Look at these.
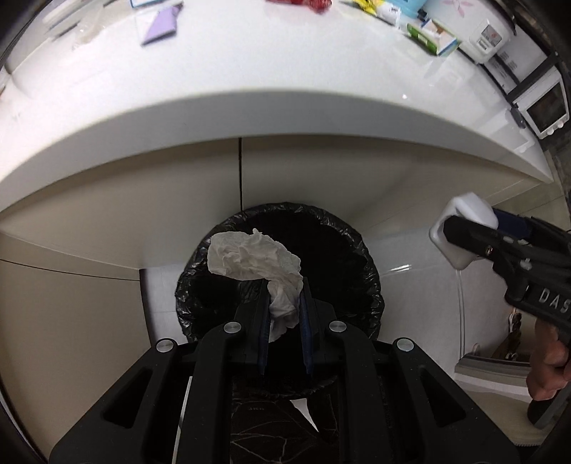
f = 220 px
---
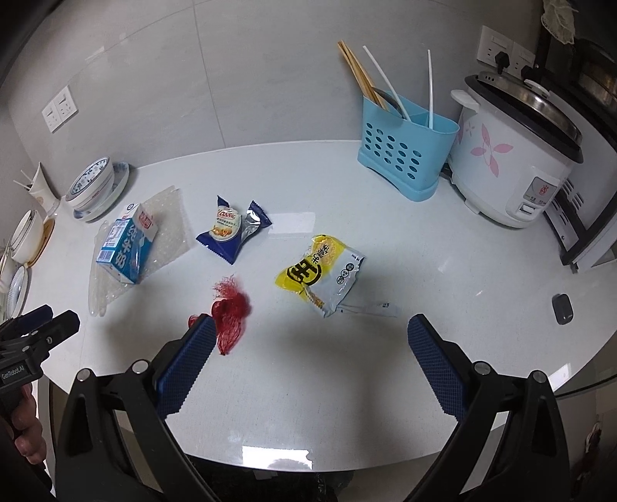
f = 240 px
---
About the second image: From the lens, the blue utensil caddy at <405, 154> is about 32 cm away.
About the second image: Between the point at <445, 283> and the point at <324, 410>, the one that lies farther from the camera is the point at <445, 283>.
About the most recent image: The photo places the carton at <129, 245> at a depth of 27 cm.
